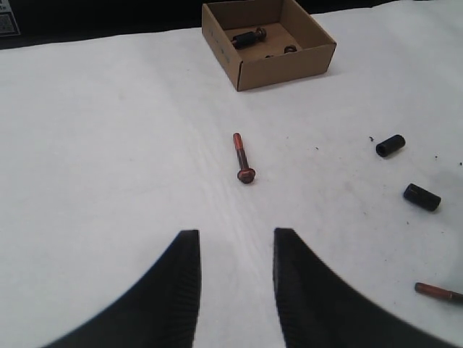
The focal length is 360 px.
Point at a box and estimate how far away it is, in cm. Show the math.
Pixel: (286, 69)
Edge pixels: (210, 48), (331, 37)
Apparent size = sqrt((331 - 210)^2 + (48 - 37)^2) = 121 px
Physical size: about 17.6 cm
Distance = focal length * physical size / apparent size = 360 * 17.6 / 121 = 52.4 cm
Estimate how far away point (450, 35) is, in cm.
65.0
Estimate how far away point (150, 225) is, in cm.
35.0
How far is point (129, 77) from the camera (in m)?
0.492
